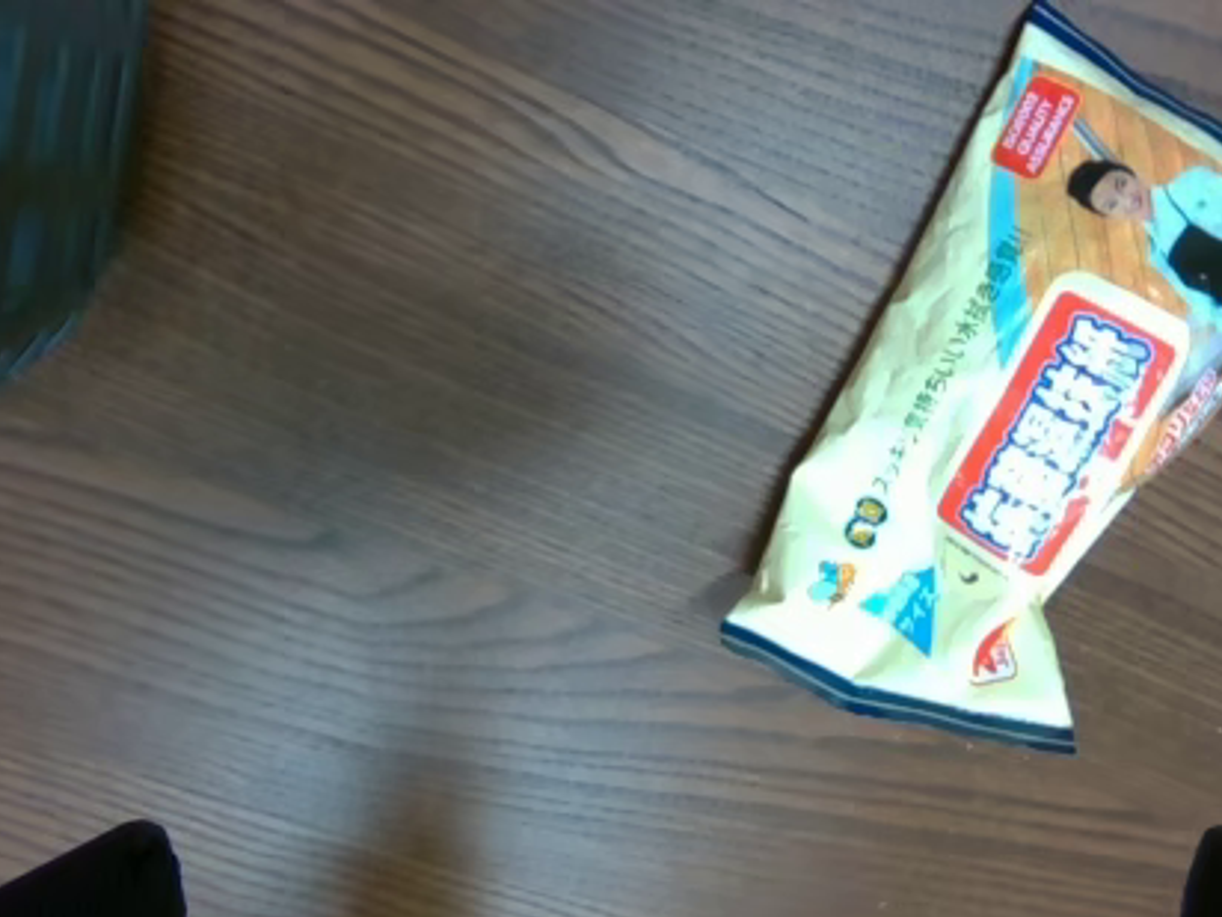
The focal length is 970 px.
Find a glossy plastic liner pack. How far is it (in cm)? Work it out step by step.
Position in the image: (1122, 268)
Opposite edges: (891, 718), (1207, 120)
Size in the image = √((1207 - 891)² + (718 - 120)²) = 676 px
Actual size ≈ 22.6 cm
Distance = focal length · actual size / size in the image = 970 · 22.6 / 676 = 32.4 cm
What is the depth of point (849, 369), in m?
0.337
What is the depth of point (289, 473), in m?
0.324
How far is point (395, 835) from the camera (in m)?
0.375
